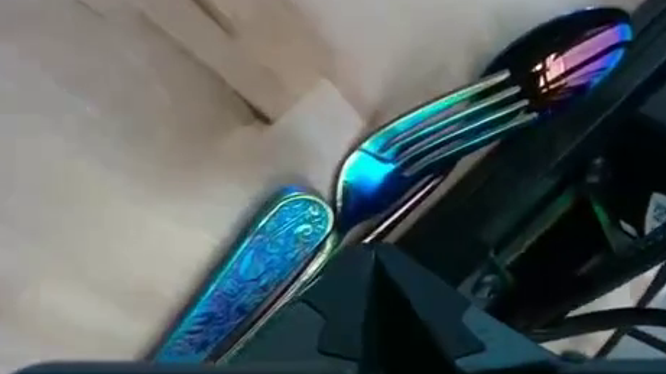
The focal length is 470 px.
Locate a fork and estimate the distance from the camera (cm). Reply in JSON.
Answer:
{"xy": [435, 132], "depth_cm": 12.6}

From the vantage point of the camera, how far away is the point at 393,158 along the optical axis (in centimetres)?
12.6

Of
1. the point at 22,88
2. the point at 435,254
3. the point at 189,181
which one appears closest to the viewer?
the point at 22,88

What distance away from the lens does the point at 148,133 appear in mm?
100

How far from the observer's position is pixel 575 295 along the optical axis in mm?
140

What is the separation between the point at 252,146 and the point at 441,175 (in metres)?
0.06

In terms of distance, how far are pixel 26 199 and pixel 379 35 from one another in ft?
0.28

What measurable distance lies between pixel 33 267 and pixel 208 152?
1.79 inches

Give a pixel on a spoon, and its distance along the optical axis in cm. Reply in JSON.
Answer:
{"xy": [572, 52], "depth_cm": 12.2}

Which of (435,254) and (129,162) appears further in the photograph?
(435,254)

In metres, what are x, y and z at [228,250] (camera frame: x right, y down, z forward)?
(-0.027, 0.017, 0.123)

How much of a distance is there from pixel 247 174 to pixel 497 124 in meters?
0.07

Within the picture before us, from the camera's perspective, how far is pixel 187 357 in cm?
13.0

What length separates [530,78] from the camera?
4.86 inches

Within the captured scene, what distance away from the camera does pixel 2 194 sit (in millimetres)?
93

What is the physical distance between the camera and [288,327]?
0.07 meters

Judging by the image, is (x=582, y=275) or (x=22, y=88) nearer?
(x=22, y=88)

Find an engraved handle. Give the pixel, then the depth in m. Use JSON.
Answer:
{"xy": [256, 269], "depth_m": 0.125}

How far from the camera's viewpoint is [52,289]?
0.11 m

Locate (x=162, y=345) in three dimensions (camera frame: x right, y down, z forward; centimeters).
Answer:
(-4.7, 4.4, 12.9)
